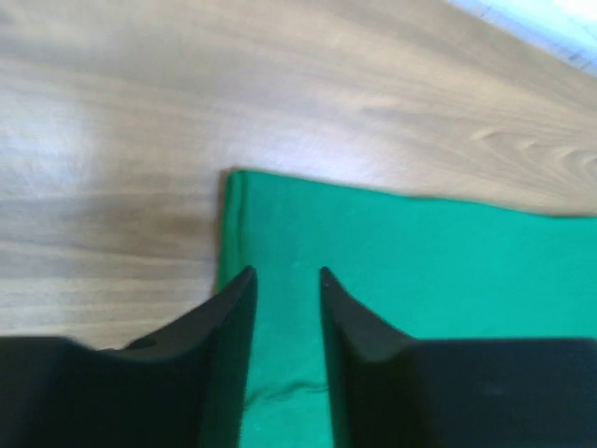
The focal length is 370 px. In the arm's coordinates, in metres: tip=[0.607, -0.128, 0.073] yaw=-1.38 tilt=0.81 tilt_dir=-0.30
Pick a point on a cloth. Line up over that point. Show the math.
Cloth: pixel (442, 268)
Spot straight below the gripper: (252, 246)
Error right in the picture ~ 0.137 m
Error up in the picture ~ -0.032 m
Picture right, in the arm's axes = (cos(yaw), sin(yaw)) = (cos(-1.38), sin(-1.38)) = (0.190, -0.982)
Picture up, in the arm's axes = (-sin(yaw), cos(yaw)) = (0.982, 0.190)
Move = error right * picture right + error up * picture up = 0.137 * (0.190, -0.982) + (-0.032) * (0.982, 0.190) = (-0.005, -0.141) m
Target = tip + move = (0.607, -0.128) + (-0.005, -0.141) = (0.602, -0.269) m
Length of the move = sqrt((-0.005)**2 + (-0.141)**2) = 0.141 m
Already lined up (within 0.02 m)? 0.141 >= 0.02, so no
